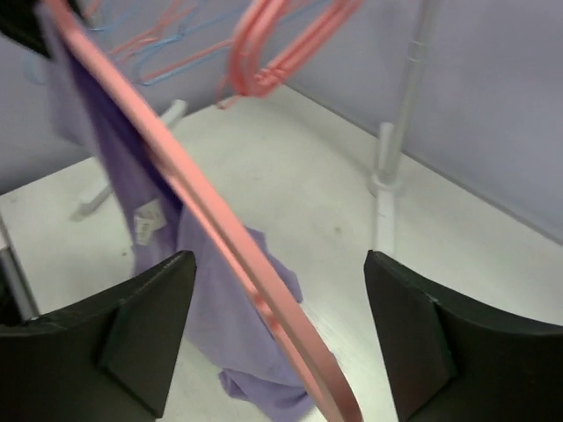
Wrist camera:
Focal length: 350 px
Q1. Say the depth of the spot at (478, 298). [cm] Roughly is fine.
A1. Approximately 51cm.

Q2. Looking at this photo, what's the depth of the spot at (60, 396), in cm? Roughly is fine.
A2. Maybe 6cm.

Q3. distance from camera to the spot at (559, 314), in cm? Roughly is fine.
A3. It's about 49cm away.

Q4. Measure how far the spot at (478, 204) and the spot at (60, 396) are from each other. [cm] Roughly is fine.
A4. It's about 71cm.

